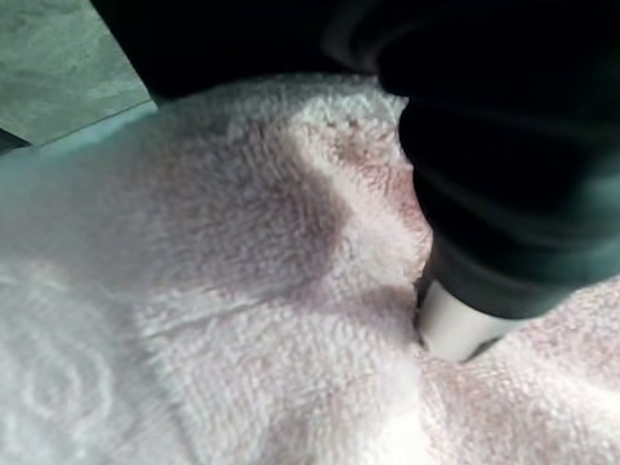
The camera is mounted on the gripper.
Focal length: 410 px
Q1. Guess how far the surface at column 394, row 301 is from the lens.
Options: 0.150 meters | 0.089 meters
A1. 0.089 meters

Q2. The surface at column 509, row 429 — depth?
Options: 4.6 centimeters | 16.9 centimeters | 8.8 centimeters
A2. 8.8 centimeters

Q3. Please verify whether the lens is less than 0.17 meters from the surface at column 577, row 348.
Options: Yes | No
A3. Yes

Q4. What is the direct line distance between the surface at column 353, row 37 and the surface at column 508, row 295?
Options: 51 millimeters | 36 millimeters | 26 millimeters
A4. 51 millimeters

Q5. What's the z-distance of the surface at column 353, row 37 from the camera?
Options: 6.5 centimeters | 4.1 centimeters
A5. 6.5 centimeters

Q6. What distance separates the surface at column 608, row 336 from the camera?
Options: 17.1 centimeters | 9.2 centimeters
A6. 9.2 centimeters

